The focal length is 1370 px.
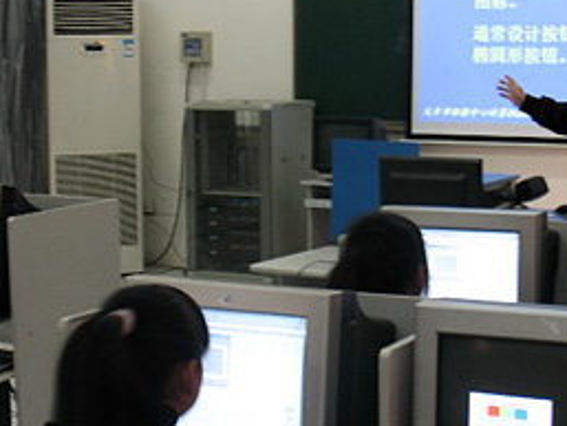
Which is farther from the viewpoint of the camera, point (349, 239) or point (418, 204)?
point (418, 204)

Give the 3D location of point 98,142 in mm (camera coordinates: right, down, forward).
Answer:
(-1153, -439, 8497)

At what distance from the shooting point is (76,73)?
27.6ft

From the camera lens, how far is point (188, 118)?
8529 mm

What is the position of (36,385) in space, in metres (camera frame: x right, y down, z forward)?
(-0.81, 0.57, 4.50)

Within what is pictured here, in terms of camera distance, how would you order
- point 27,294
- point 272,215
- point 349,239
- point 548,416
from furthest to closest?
point 272,215, point 27,294, point 349,239, point 548,416

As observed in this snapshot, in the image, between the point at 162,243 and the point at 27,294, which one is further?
the point at 162,243

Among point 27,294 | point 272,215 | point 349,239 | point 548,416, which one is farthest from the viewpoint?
point 272,215

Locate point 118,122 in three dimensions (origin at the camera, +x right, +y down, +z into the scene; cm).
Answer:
(-103, -56, 850)

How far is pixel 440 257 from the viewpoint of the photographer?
3906 mm

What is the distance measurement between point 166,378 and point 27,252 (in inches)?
101

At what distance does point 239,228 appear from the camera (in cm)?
834

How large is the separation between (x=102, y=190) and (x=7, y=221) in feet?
13.6

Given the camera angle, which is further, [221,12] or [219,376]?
[221,12]

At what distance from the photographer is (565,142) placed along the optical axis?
769cm

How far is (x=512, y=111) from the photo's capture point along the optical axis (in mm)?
7823

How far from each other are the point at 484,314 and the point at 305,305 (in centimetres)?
36

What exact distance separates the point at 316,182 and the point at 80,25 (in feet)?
6.12

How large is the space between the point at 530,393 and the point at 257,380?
54 centimetres

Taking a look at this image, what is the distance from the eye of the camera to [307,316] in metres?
2.58

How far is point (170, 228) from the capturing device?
8.94 metres

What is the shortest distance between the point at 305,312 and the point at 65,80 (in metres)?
6.09

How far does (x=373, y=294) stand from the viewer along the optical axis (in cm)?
286
